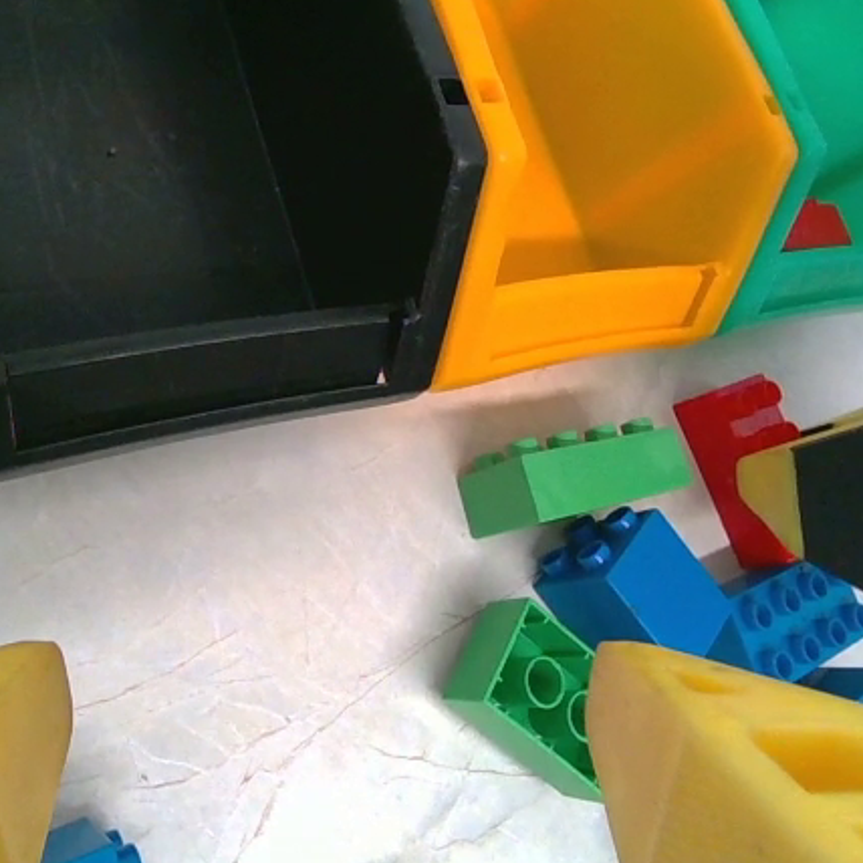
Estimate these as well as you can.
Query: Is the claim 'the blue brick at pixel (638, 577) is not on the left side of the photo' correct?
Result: yes
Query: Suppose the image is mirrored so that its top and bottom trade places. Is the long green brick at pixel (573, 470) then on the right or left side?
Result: right
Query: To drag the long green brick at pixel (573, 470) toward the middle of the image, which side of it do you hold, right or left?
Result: left
